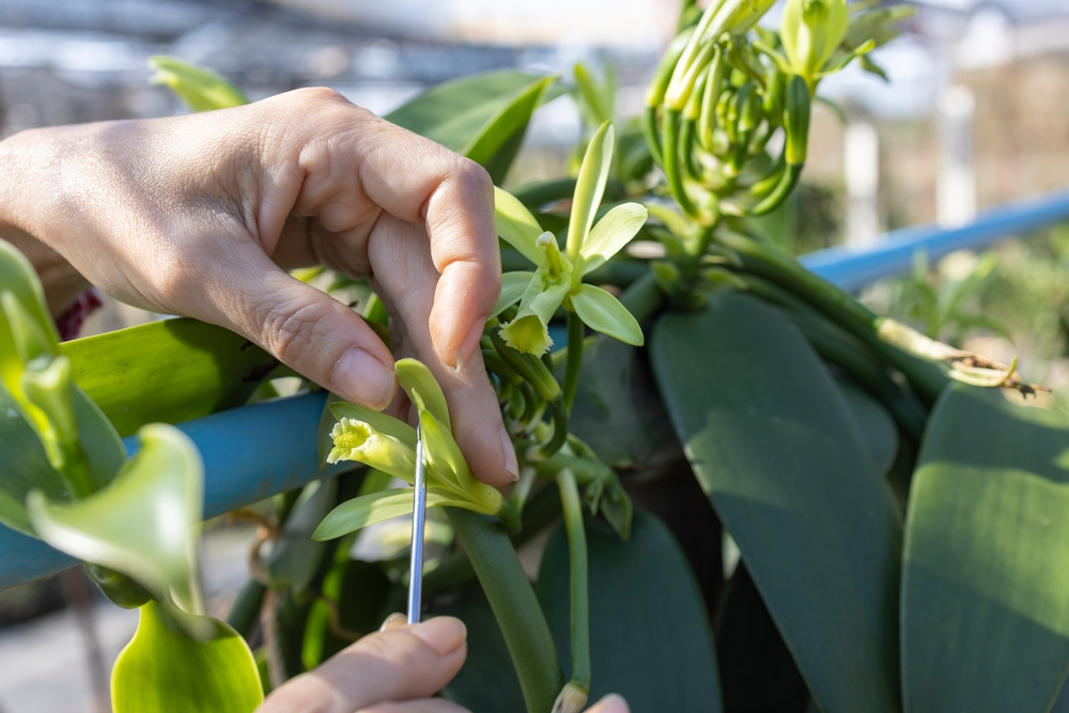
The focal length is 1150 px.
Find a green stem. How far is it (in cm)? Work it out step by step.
Location: (576, 579)
Opposite edges: (570, 470), (585, 691)
Size in the image = sqrt((585 - 570)**2 + (691 - 470)**2) = 222 px
True size ~ 6.2 cm
Depth = focal length * true size / size in the image = 1150 * 6.2 / 222 = 32.1 cm
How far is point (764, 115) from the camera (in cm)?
39.8
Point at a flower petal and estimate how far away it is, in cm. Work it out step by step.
Location: (590, 187)
Opposite edges: (571, 258), (607, 122)
Size in the image = sqrt((607 - 571)**2 + (258 - 122)**2) = 141 px
True size ~ 4.0 cm
Depth = focal length * true size / size in the image = 1150 * 4.0 / 141 = 32.6 cm
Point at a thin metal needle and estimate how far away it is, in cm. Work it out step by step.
Location: (417, 537)
Opposite edges: (413, 622), (417, 425)
Size in the image = sqrt((417 - 413)**2 + (622 - 425)**2) = 197 px
True size ~ 4.6 cm
Depth = focal length * true size / size in the image = 1150 * 4.6 / 197 = 26.9 cm
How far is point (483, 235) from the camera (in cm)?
31.0
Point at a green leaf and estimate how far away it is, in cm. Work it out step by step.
Location: (167, 372)
Opposite edges: (75, 374), (276, 363)
Size in the image = sqrt((276 - 75)**2 + (374 - 363)**2) = 201 px
True size ~ 5.9 cm
Depth = focal length * true size / size in the image = 1150 * 5.9 / 201 = 33.8 cm
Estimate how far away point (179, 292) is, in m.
0.323
